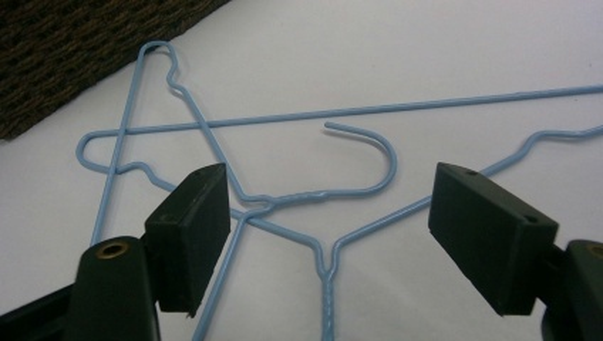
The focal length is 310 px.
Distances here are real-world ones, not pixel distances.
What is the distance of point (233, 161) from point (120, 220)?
8.6 cm

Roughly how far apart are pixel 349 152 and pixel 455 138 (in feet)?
0.23

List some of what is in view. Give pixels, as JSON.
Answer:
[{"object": "hanger hook", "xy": [393, 162]}]

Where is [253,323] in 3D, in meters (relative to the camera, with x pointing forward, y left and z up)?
(0.161, 0.025, -0.080)

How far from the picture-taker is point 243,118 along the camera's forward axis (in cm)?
23.8

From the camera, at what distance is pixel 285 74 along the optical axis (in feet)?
0.86

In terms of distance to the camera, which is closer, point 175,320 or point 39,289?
point 175,320

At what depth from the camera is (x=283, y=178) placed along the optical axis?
0.21 meters

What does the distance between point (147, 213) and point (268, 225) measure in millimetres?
86

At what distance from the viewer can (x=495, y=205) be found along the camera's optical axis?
0.07 metres

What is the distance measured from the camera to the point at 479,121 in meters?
0.21

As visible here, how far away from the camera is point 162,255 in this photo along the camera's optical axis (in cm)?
6.7

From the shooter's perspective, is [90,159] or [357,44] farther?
[357,44]

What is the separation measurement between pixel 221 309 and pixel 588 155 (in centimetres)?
23.1

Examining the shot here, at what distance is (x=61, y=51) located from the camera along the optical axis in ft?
0.85

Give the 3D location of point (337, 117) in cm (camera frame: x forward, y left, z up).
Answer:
(22.9, -2.7, 3.9)

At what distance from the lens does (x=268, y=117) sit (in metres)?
0.24

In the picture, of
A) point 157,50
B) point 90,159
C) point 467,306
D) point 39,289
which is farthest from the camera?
point 157,50
